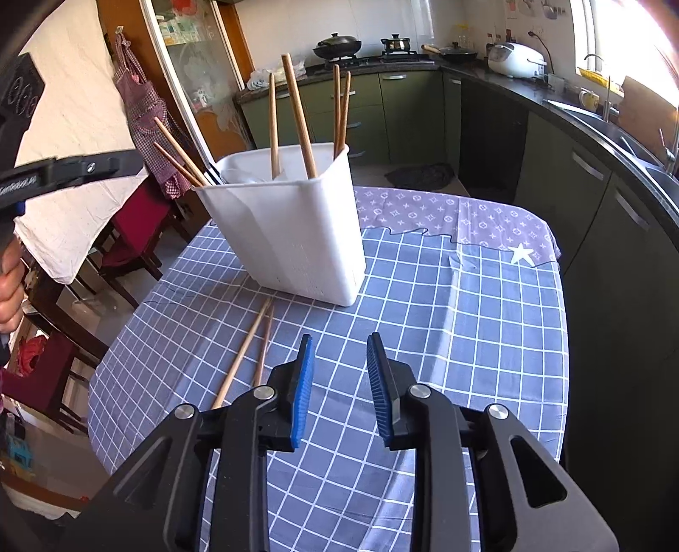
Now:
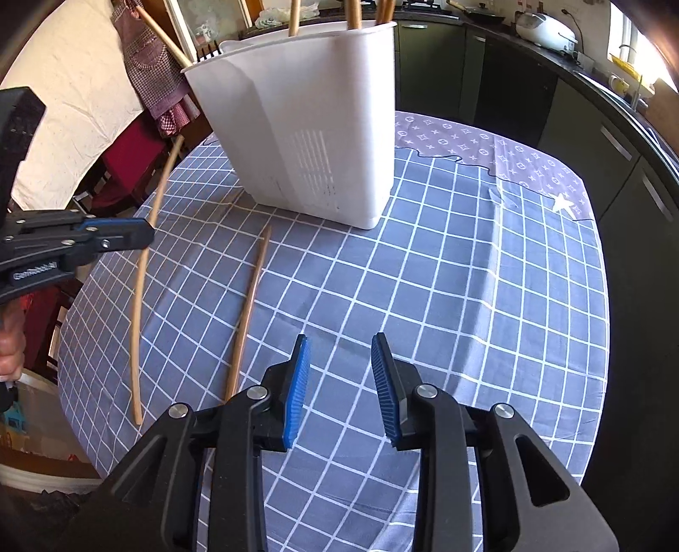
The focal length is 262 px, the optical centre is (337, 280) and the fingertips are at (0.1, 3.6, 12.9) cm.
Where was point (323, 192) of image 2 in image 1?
[310, 283]
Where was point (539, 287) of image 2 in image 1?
[492, 336]
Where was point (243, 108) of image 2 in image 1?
[243, 223]
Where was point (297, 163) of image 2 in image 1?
[288, 263]
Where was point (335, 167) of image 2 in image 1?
[315, 268]
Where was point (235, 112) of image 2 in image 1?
[238, 225]
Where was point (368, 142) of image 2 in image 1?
[335, 252]
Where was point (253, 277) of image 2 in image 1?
[262, 347]
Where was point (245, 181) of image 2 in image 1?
[250, 270]
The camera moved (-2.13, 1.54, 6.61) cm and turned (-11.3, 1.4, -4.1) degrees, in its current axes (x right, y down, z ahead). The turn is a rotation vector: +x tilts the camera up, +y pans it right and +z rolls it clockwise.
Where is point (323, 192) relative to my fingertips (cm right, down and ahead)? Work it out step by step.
In image 1: (310, 283)
Lens distortion: too large to triangulate
Depth by eye ≈ 19.2 cm
Right of the camera ≈ -1.0 cm
Down from the camera ≈ -6.7 cm
From the fingertips = (right, down, depth) − fingertips = (-1.0, -6.7, 19.2) − (0.1, 3.6, 12.9) = (-1.1, -10.3, 6.3) cm
Is that point where the fingertips would close? no
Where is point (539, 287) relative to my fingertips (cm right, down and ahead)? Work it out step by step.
In image 1: (492, 336)
Lens distortion: too large to triangulate
Depth by eye ≈ 16.8 cm
Right of the camera ≈ 16.6 cm
Down from the camera ≈ 0.6 cm
From the fingertips = (right, down, depth) − fingertips = (16.6, 0.6, 16.8) − (0.1, 3.6, 12.9) = (16.5, -3.0, 3.9) cm
Is that point where the fingertips would close? no
